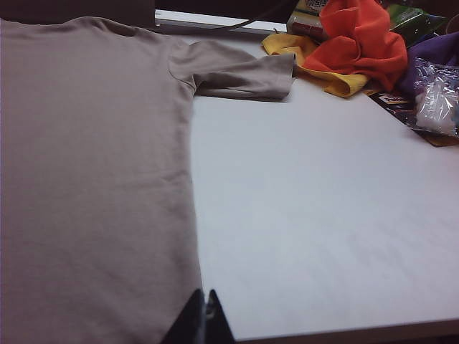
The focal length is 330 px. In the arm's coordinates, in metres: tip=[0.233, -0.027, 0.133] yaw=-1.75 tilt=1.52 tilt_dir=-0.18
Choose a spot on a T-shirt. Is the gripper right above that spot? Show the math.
T-shirt: at (101, 264)
Spot straight below the gripper: below the picture
Error right in the picture: about -0.079 m
Error up in the picture: about 0.093 m
Picture right, in the arm's axes = (cos(yaw), sin(yaw)) = (cos(-1.75), sin(-1.75)) = (-0.178, -0.984)
Picture up, in the arm's axes = (-sin(yaw), cos(yaw)) = (0.984, -0.178)
Move = error right * picture right + error up * picture up = -0.079 * (-0.178, -0.984) + 0.093 * (0.984, -0.178) = (0.106, 0.061) m
New position = tip + move = (0.233, -0.027) + (0.106, 0.061) = (0.339, 0.034) m
Length of the move = sqrt(0.106^2 + 0.061^2) = 0.122 m
Lined up (within 0.02 m)? 0.122 >= 0.02, so no
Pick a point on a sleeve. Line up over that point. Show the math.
Sleeve: at (208, 74)
Spot straight below the gripper: below the picture
Error right in the picture: about -0.034 m
Error up in the picture: about 0.410 m
Picture right, in the arm's axes = (cos(yaw), sin(yaw)) = (cos(-1.75), sin(-1.75)) = (-0.178, -0.984)
Picture up, in the arm's axes = (-sin(yaw), cos(yaw)) = (0.984, -0.178)
Move = error right * picture right + error up * picture up = -0.034 * (-0.178, -0.984) + 0.410 * (0.984, -0.178) = (0.409, -0.040) m
New position = tip + move = (0.233, -0.027) + (0.409, -0.040) = (0.642, -0.067) m
Length of the move = sqrt(0.409^2 + (-0.040)^2) = 0.411 m
Lined up before moving (within 0.02 m)? 0.411 >= 0.02, so no
